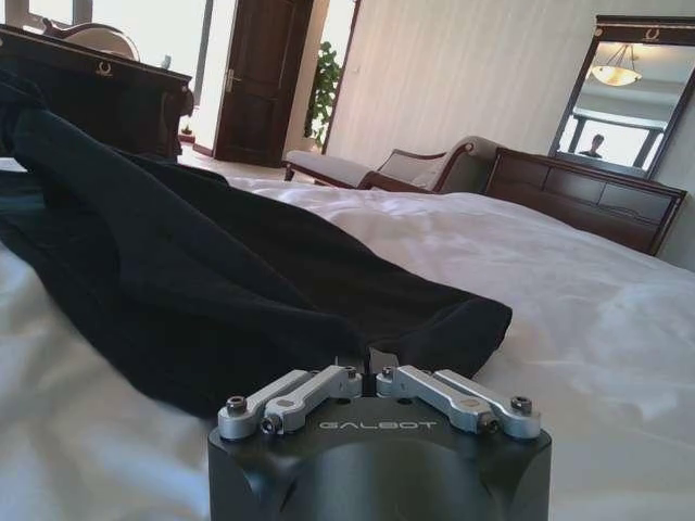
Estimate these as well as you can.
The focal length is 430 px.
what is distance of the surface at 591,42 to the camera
roughly 2981mm

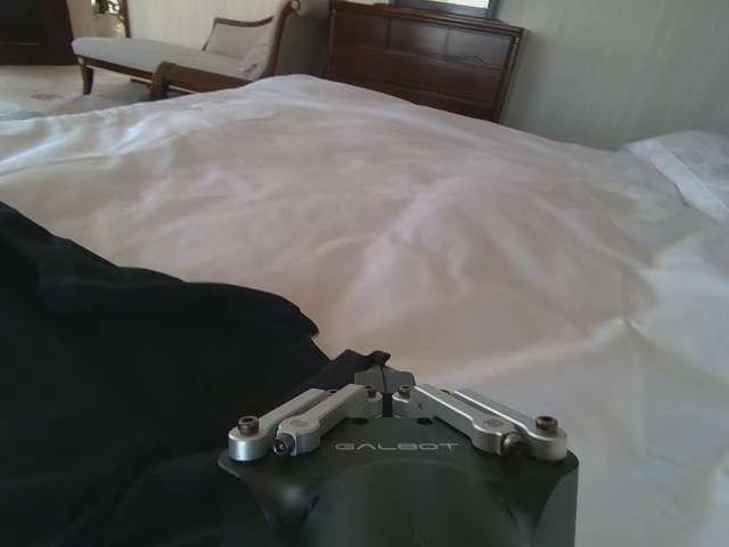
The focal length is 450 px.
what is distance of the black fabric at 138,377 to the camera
roughly 277mm

